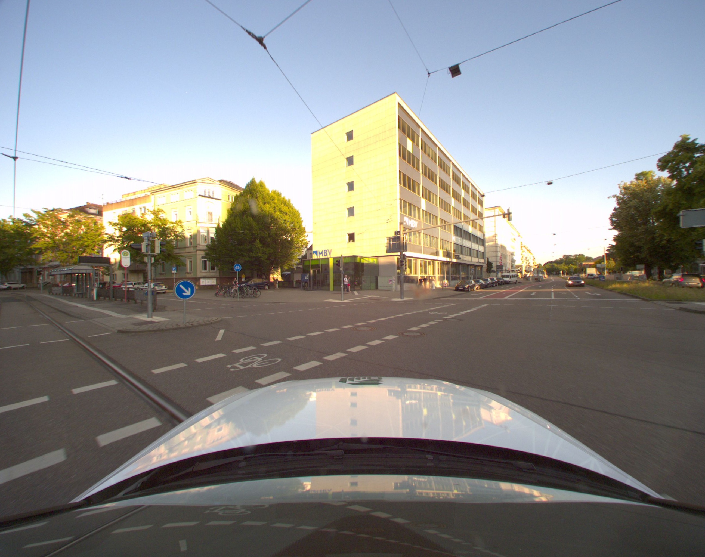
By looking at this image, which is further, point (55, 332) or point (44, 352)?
point (55, 332)

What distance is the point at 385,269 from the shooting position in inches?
1248

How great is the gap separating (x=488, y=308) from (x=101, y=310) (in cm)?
2003

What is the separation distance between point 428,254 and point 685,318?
28.8 m

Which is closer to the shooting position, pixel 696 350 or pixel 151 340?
pixel 696 350

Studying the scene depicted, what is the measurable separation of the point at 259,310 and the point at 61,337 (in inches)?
288

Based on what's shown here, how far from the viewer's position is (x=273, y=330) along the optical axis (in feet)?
25.7

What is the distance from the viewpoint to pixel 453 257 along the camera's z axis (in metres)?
46.8

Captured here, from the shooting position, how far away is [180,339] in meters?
6.94

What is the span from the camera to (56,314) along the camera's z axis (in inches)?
533

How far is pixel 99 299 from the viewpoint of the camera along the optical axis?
21.8 metres

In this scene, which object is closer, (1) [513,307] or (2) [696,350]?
(2) [696,350]

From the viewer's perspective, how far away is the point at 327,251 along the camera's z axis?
31423mm

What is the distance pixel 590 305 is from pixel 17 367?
2040cm

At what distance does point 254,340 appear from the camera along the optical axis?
6694mm

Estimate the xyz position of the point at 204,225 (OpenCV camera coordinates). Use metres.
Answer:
(-22.12, -7.29, 38.18)

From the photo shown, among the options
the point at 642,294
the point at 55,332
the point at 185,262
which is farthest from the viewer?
the point at 185,262

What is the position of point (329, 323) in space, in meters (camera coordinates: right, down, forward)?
(-0.99, 1.60, 9.26)

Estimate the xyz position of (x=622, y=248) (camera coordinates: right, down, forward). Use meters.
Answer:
(54.50, -5.82, 54.19)

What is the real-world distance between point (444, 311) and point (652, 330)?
6.46 metres

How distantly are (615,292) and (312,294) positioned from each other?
26268 millimetres

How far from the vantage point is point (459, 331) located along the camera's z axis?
729 cm

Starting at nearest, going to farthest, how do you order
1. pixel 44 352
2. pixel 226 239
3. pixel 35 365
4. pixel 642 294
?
pixel 35 365 → pixel 44 352 → pixel 642 294 → pixel 226 239
